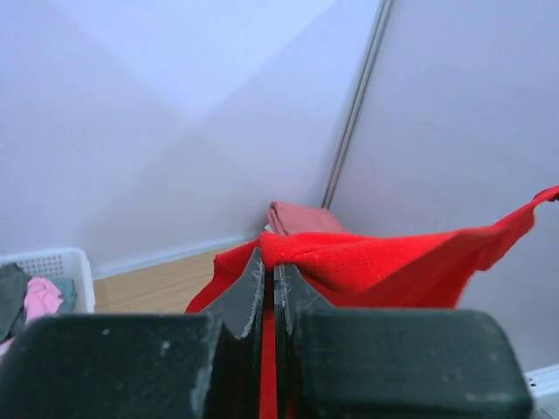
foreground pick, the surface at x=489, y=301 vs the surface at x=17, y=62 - The surface at x=17, y=62
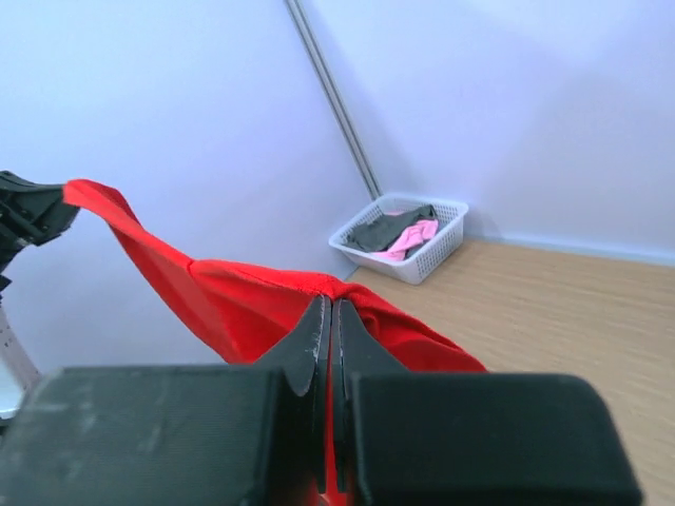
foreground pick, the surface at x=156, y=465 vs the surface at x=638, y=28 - The surface at x=156, y=465
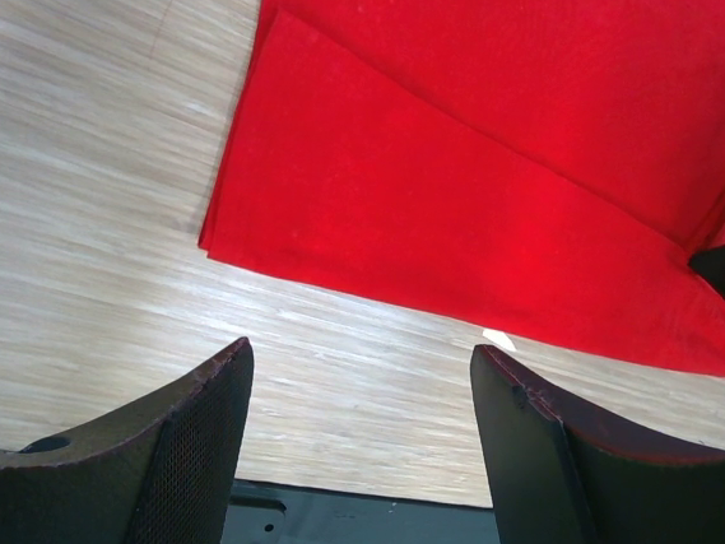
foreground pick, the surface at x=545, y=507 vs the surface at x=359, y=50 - The surface at x=545, y=507
